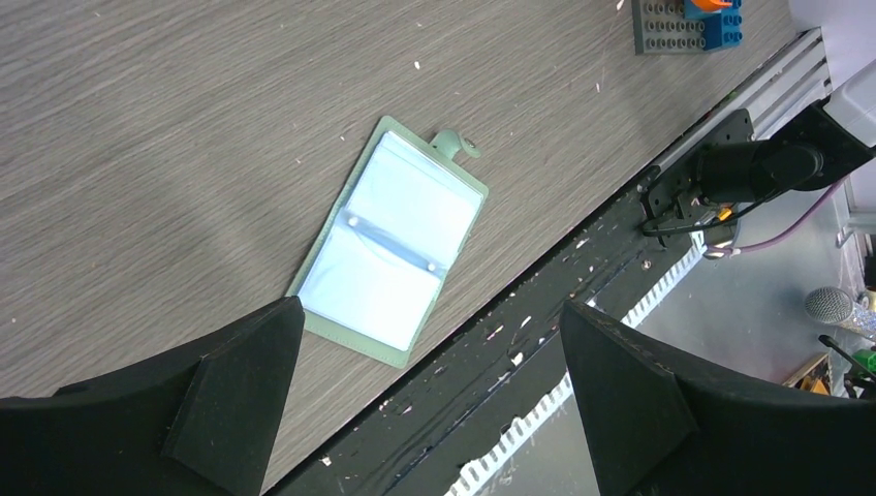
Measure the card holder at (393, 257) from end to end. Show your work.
Physical size ≈ 17.4 cm
Edges: (339, 343), (441, 132)
Size in pixels = √((441 - 339)² + (343 - 132)²) = 234 px
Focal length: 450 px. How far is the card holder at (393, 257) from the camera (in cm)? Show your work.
Depth = focal length · physical size / size in pixels = 450 · 17.4 / 234 = 33.5 cm
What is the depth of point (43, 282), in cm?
23.9
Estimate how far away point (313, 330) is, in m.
0.308
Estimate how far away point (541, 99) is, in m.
0.387
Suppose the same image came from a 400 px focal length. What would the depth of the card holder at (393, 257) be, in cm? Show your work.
Depth = focal length · physical size / size in pixels = 400 · 17.4 / 234 = 29.7 cm
